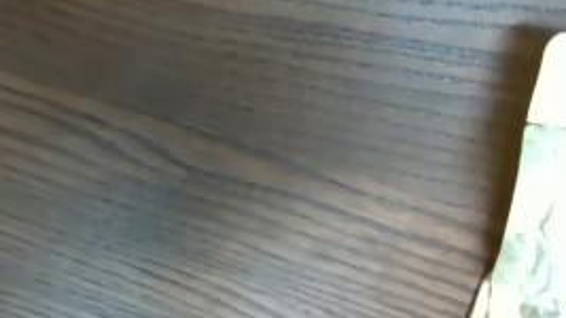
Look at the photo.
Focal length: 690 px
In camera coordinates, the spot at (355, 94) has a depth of 23 cm.
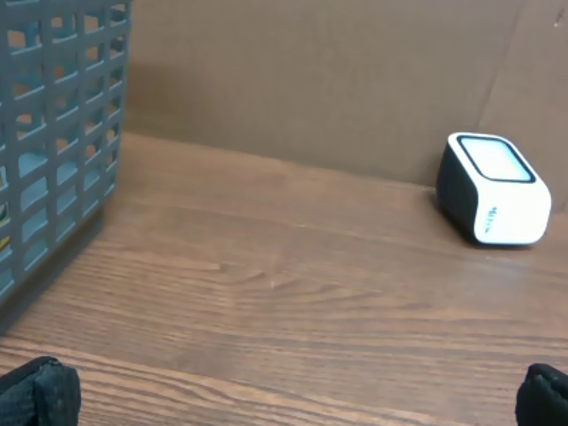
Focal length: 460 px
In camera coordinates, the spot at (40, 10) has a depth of 25 cm.
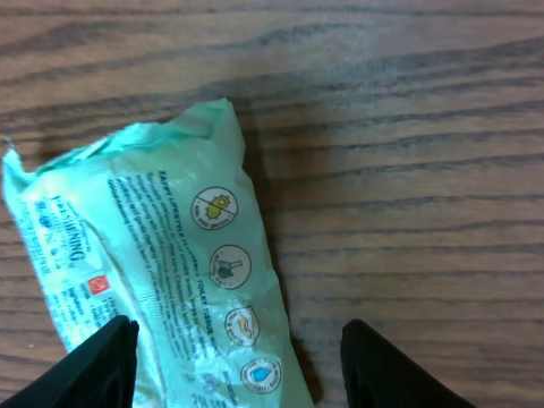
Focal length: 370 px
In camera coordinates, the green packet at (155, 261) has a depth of 10 cm.
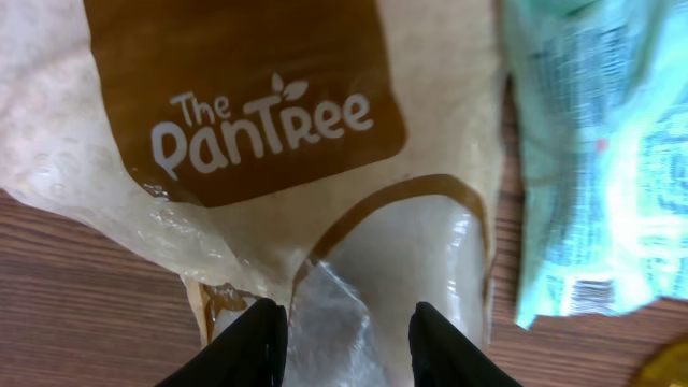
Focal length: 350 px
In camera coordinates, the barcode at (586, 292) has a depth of 14 cm.
